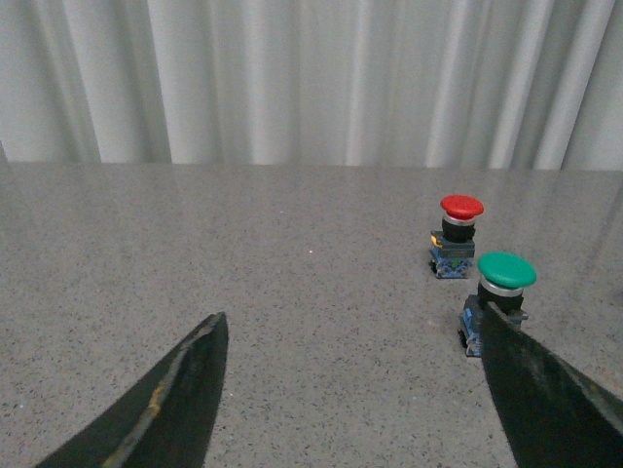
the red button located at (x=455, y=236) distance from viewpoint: 0.359 m
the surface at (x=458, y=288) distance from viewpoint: 0.368 m
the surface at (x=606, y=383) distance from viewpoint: 0.273 m
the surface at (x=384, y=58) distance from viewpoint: 0.596 m
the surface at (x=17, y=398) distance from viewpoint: 0.257 m
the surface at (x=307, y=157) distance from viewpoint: 0.682 m
